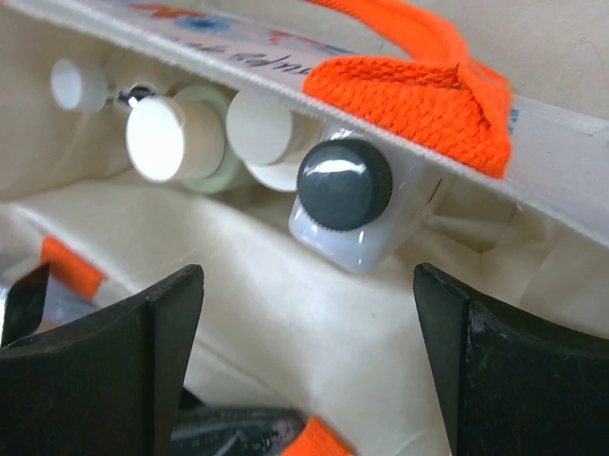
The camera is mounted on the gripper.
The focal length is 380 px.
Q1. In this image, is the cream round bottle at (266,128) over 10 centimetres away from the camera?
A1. yes

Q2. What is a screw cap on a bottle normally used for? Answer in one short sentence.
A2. It closes the bottle so the contents don't spill.

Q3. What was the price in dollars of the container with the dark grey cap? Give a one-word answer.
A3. Unknown

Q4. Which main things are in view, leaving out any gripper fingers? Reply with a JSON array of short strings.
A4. ["clear container with a dark grey cap", "small white-capped containers", "orange fabric strap", "cream fabric lining", "printed strip with writing", "shiny dark object"]

